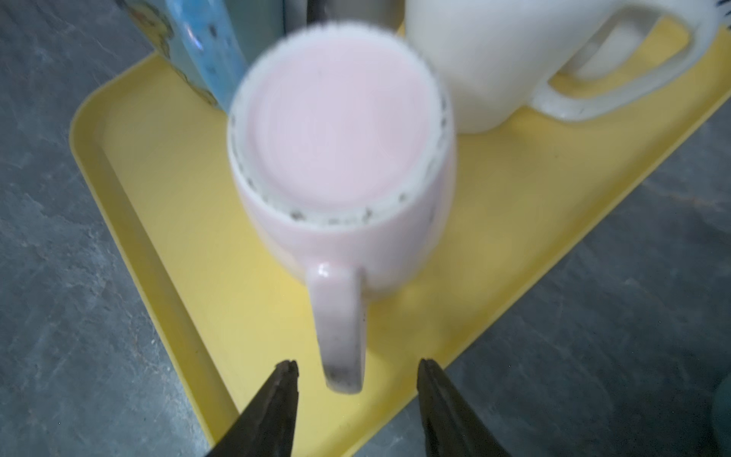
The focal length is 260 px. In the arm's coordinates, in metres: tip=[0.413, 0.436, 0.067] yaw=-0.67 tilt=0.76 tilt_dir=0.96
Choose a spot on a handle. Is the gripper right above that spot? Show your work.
Handle: at (340, 324)
Where the gripper would land: (354, 373)
Error right in the picture ≈ -0.002 m
Error up in the picture ≈ 0.017 m
Picture right, in the arm's axes = (cos(yaw), sin(yaw)) = (cos(-0.67), sin(-0.67)) = (0.784, -0.621)
Picture up, in the arm's axes = (-sin(yaw), cos(yaw)) = (0.621, 0.784)
Move = error right × picture right + error up × picture up = -0.002 × (0.784, -0.621) + 0.017 × (0.621, 0.784) = (0.009, 0.015) m
New position = tip + move = (0.413, 0.436) + (0.009, 0.015) = (0.422, 0.451) m
Distance to move = √(0.009² + 0.015²) = 0.017 m
Lined up (within 0.02 m)? 0.017 < 0.02, so yes
